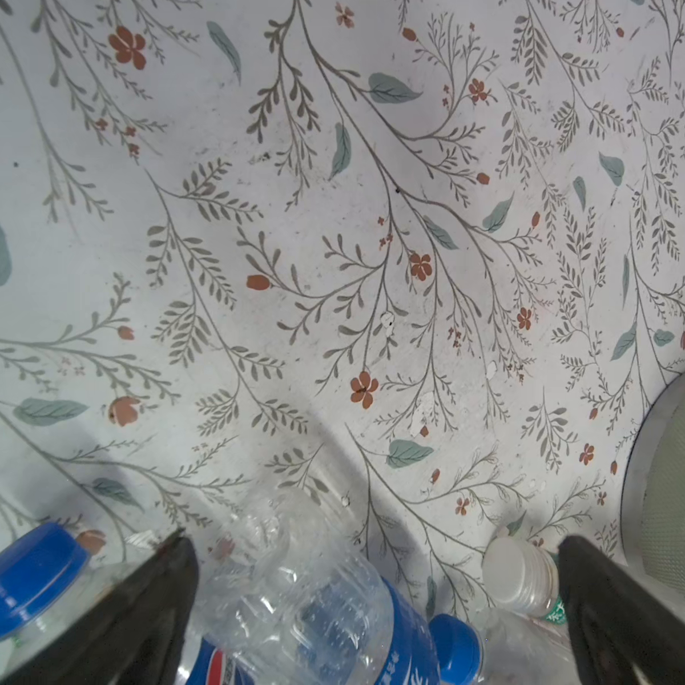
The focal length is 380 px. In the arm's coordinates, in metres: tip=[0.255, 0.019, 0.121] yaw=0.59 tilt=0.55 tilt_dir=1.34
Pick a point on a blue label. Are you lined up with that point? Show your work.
Blue label: at (407, 642)
Going straight down, the gripper lands at: (284, 421)
Error right in the image ≈ 0.044 m
Error up in the image ≈ -0.090 m
Image right, in the arm's axes = (cos(yaw), sin(yaw)) = (cos(0.59), sin(0.59)) = (0.831, 0.556)
Image up, in the arm's axes = (-sin(yaw), cos(yaw)) = (-0.556, 0.831)
Move = error right × image right + error up × image up = 0.044 × (0.831, 0.556) + (-0.090) × (-0.556, 0.831) = (0.087, -0.050) m
Goal = tip + move = (0.255, 0.019) + (0.087, -0.050) = (0.342, -0.031) m
Distance to move = √(0.087² + (-0.050)²) = 0.100 m
Lined up (within 0.02 m)? 0.100 ≥ 0.02, so no
